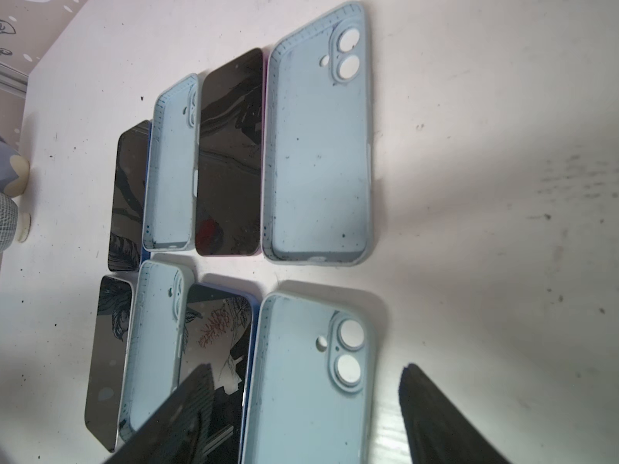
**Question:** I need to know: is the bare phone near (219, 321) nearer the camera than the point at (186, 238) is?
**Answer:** Yes.

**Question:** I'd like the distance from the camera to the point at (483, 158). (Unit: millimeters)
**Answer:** It's roughly 123 millimeters from the lens.

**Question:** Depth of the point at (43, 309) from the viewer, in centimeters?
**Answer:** 38 centimeters, roughly.

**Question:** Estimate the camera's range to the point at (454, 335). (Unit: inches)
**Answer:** Around 5 inches.

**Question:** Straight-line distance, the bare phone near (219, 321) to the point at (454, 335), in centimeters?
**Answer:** ~15 centimeters

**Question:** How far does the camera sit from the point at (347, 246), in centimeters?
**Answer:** 15 centimeters.

